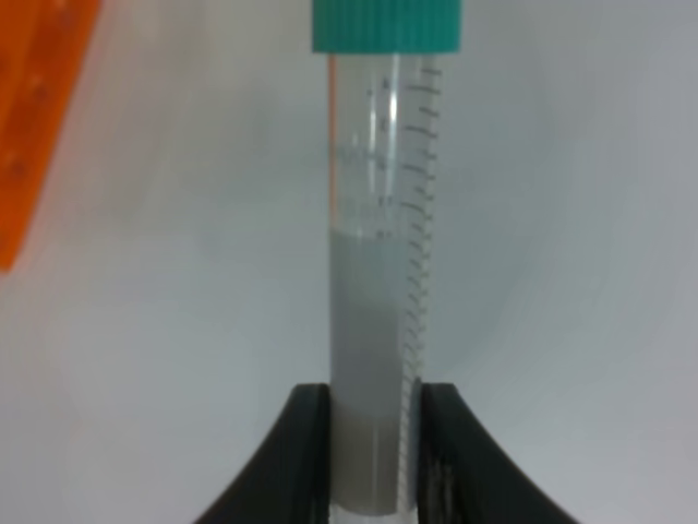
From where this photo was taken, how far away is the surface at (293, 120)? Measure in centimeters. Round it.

Somewhere near 31 cm.

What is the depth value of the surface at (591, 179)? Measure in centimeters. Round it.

It's 32 cm away.

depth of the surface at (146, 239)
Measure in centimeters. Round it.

That's 31 cm.

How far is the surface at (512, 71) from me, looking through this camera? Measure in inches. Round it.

I'd estimate 12 in.

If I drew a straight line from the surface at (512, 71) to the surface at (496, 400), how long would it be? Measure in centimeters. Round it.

It's about 24 cm.

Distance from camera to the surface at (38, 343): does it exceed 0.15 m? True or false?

true

